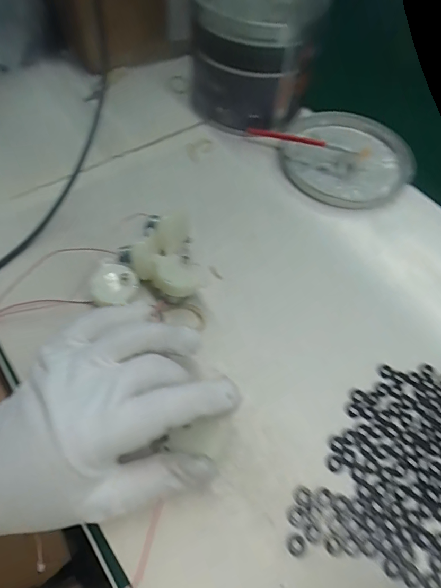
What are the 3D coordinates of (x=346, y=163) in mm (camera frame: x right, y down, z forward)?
(128, -132, 375)

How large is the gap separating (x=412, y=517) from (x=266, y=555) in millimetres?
91

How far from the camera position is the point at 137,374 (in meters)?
0.195

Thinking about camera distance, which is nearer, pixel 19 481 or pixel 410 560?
pixel 19 481

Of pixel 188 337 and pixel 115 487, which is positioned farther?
pixel 188 337

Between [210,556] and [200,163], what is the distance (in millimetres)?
319

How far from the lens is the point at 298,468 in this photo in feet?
0.730

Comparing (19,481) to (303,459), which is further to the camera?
(303,459)

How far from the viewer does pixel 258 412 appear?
0.236m

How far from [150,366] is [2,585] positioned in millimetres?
244

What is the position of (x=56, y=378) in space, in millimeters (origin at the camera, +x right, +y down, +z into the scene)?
(-85, 44, 191)

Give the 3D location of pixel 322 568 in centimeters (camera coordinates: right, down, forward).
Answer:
(5.6, 15.0, 19.6)

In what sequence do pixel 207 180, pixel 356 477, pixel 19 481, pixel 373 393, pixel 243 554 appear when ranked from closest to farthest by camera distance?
pixel 19 481
pixel 243 554
pixel 356 477
pixel 373 393
pixel 207 180

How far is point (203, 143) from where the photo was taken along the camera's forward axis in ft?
1.255

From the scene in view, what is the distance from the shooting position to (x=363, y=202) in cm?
35.2

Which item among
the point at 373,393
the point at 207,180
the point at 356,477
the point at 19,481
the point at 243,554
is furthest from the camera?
the point at 207,180

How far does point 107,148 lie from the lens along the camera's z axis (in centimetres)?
33.9

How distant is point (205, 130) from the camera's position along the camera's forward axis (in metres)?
0.392

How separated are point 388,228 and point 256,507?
0.862ft

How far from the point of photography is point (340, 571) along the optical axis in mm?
196

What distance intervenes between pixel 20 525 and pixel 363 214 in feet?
1.129

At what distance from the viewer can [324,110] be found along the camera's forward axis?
40.8cm

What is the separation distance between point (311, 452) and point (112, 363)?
13.5cm
